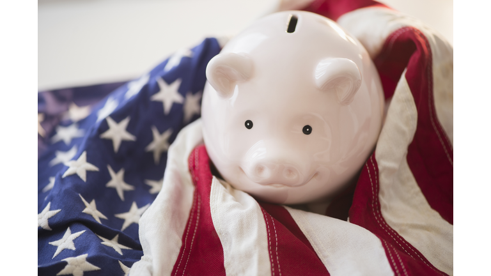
Input: 0.3 metres wide hole, the piggy bank @ x=291, y=108 pass or not
Format: JSON
Output: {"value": true}
Input: the depth at the piggy bank @ x=291, y=108 in metres? Format: JSON
Output: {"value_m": 0.371}
